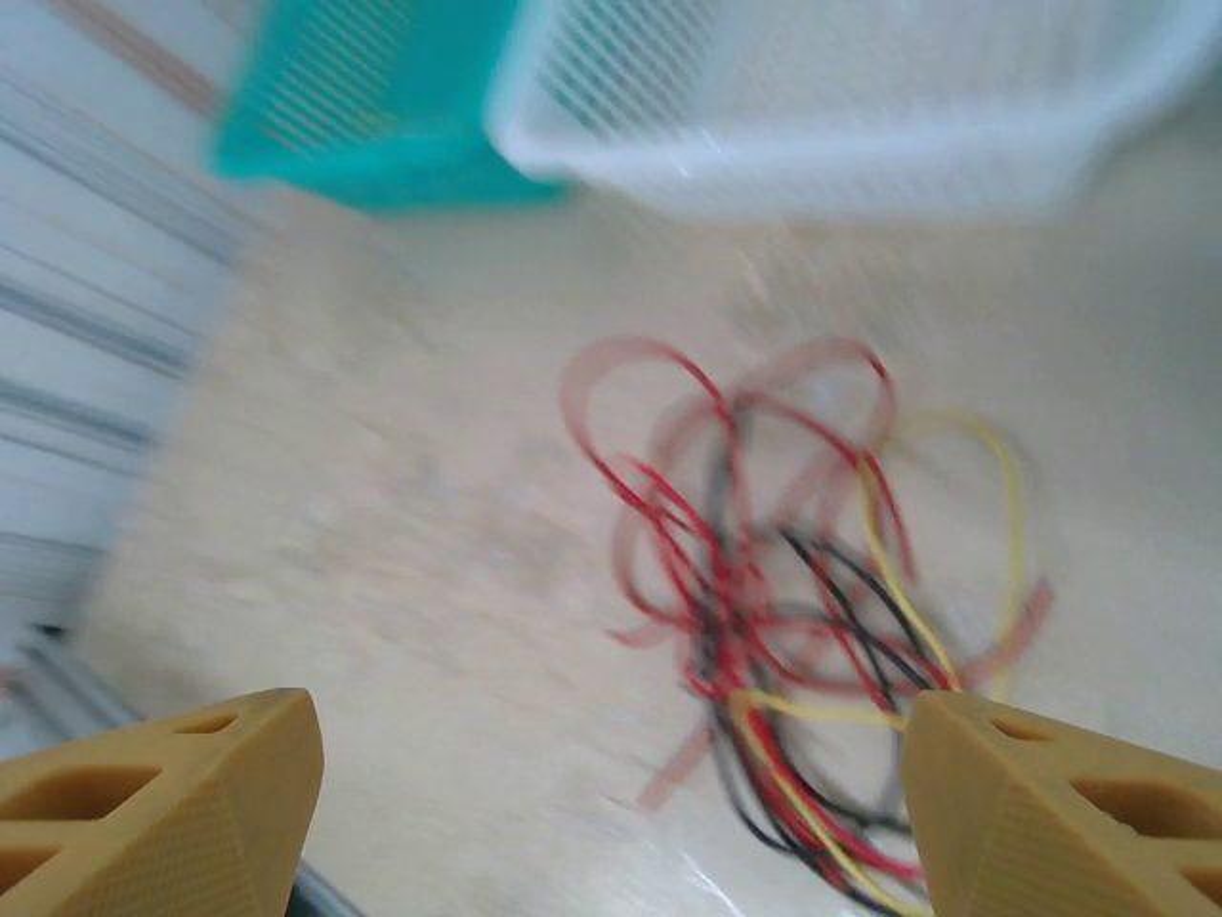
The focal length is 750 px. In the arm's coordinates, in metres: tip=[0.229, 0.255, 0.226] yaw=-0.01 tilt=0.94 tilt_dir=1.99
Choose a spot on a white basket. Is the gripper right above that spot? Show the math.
White basket: at (697, 106)
Going straight down, the gripper lands at: (917, 734)
Error right in the picture ≈ -0.068 m
Error up in the picture ≈ 0.322 m
Picture right, in the arm's axes = (cos(yaw), sin(yaw)) = (cos(-0.01), sin(-0.01)) = (1.000, -0.010)
Picture up, in the arm's axes = (-sin(yaw), cos(yaw)) = (0.010, 1.000)
Move = error right × picture right + error up × picture up = -0.068 × (1.000, -0.010) + 0.322 × (0.010, 1.000) = (-0.065, 0.323) m
New position = tip + move = (0.229, 0.255) + (-0.065, 0.323) = (0.164, 0.578) m
Length of the move = √((-0.065)² + 0.323²) = 0.329 m
Lined up (within 0.02 m)? 0.329 ≥ 0.02, so no
